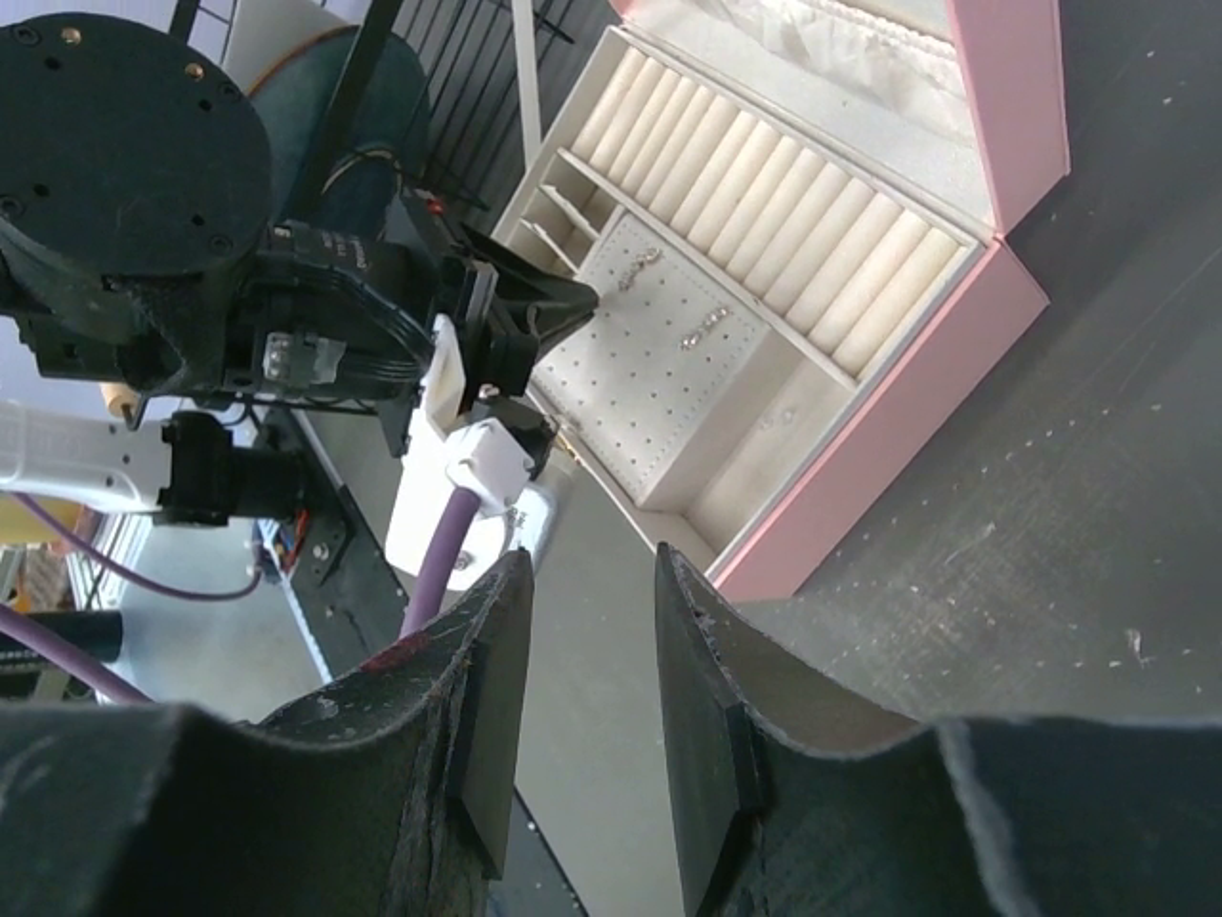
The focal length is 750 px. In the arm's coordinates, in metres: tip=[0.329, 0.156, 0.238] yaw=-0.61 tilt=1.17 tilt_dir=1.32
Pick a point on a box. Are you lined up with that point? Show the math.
Box: at (898, 409)
Where the gripper would land if lowered vertically: (929, 580)
Gap right in the picture ≈ 0.008 m (measured parallel to the ground, though from here the point appears left of the landing spot)
Gap up in the picture ≈ 0.063 m
Picture right, in the arm's axes = (cos(yaw), sin(yaw)) = (cos(-0.61), sin(-0.61)) = (0.820, -0.573)
Picture up, in the arm's axes = (-sin(yaw), cos(yaw)) = (0.573, 0.820)
Move = gap right × picture right + gap up × picture up = 0.008 × (0.820, -0.573) + 0.063 × (0.573, 0.820) = (0.043, 0.047) m
Target = tip + move = (0.329, 0.156) + (0.043, 0.047) = (0.372, 0.203) m
Distance to move = √(0.043² + 0.047²) = 0.064 m
Lined up (within 0.02 m)? 0.064 ≥ 0.02, so no
